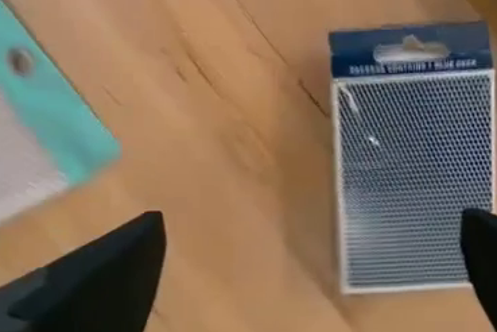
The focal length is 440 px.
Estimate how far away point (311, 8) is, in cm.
18.9
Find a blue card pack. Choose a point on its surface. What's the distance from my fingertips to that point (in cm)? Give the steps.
Where the fingertips would meet: pixel (315, 230), depth ≈ 10.9 cm
Blue card pack: pixel (412, 154), depth ≈ 17.2 cm
Ahead = object depth − fingertip depth = 17.2 − 10.9 = 6.3 cm
Right of the fingertips ≈ 4.4 cm
Down from the fingertips ≈ -1.9 cm
Straight-line distance = √(ahead² + right² + down²) = √(6.3² + 4.4² + (-1.9)²) = 7.9 cm
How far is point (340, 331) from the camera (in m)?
0.21
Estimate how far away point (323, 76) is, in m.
0.19
